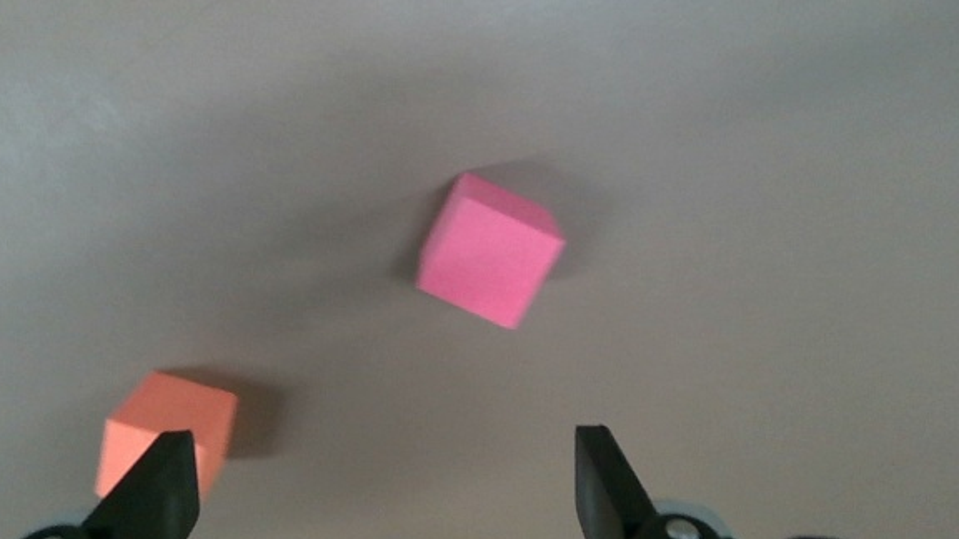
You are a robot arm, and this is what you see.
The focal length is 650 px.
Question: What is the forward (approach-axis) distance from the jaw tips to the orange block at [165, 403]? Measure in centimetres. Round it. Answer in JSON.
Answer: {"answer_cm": 26}

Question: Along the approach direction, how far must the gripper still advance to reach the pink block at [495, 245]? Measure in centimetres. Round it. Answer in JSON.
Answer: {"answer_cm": 19}

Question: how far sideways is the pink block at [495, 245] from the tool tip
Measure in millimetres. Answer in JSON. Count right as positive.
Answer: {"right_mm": 48}

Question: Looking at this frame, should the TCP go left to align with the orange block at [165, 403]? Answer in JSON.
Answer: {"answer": true}

